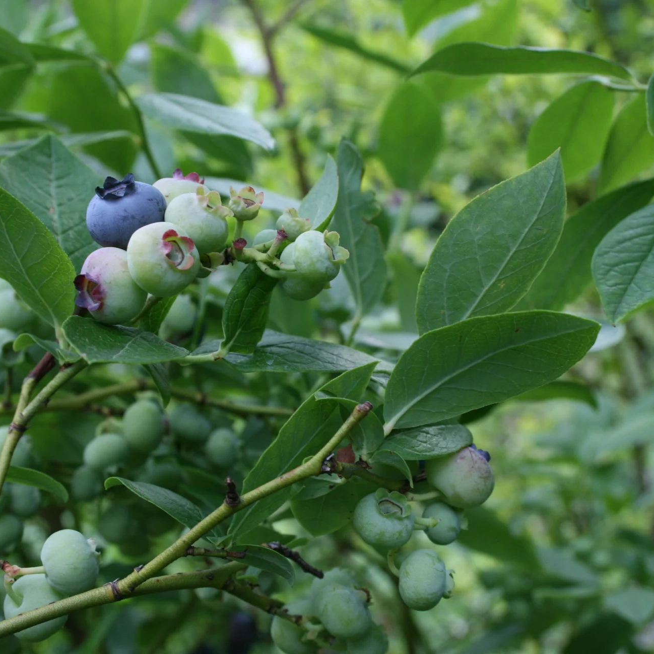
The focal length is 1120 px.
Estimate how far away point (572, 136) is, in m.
0.277
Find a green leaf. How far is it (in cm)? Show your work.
Pixel: (517, 62)
Endpoints: (411, 72), (631, 76)
Span in pixels = sqrt((631 - 411)**2 + (76 - 72)**2) = 220 px
Actual span ~ 4.9 cm
Distance = focal length * actual span / span in pixels = 1120 * 4.9 / 220 = 24.9 cm
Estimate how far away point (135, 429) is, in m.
0.243
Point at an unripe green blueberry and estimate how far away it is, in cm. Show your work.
Pixel: (108, 287)
Endpoints: (93, 252), (125, 324)
Span in pixels = sqrt((125 - 93)**2 + (324 - 252)**2) = 79 px
Actual span ~ 1.3 cm
Distance = focal length * actual span / span in pixels = 1120 * 1.3 / 79 = 18.4 cm
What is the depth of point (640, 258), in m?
0.227
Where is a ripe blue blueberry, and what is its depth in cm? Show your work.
Pixel: (122, 210)
Endpoints: (88, 230), (158, 190)
Span in pixels = sqrt((158 - 88)**2 + (230 - 190)**2) = 81 px
Actual span ~ 1.4 cm
Distance = focal length * actual span / span in pixels = 1120 * 1.4 / 81 = 19.4 cm
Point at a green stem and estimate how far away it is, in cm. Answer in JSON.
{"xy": [158, 563], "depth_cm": 18.2}
